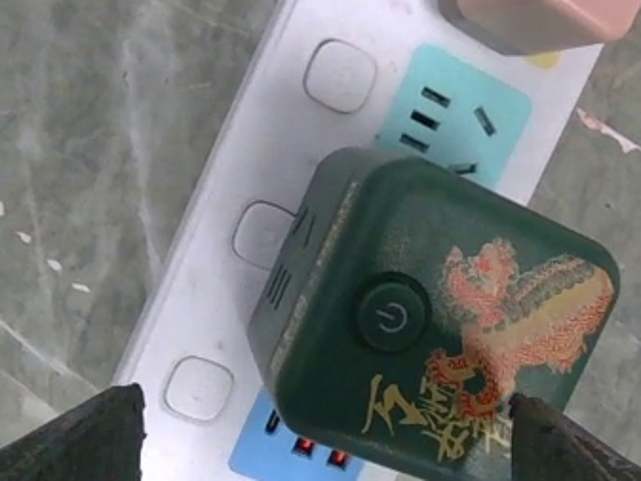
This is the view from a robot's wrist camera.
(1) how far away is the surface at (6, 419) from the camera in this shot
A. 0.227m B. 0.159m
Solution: A.
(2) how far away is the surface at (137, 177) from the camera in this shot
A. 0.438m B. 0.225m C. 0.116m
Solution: B.
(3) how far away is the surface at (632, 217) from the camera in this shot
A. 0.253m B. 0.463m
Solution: A.
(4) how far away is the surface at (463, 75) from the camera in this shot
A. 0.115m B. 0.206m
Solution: B.
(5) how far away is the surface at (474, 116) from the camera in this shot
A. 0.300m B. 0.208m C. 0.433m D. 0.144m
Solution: B.
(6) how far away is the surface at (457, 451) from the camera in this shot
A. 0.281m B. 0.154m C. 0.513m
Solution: B.
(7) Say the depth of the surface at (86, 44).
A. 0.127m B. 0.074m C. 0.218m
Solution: C.
